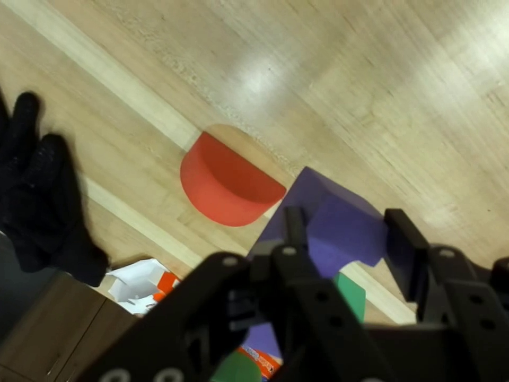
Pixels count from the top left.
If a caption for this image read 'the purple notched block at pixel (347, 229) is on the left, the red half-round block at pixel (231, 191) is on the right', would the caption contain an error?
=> yes
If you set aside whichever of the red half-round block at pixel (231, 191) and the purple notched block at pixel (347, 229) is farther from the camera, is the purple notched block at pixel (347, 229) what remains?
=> yes
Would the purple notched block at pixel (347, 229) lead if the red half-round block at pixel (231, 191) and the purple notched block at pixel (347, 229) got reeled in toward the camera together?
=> yes
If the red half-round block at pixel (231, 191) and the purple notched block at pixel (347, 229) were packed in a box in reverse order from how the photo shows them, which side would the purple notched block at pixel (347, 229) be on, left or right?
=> left
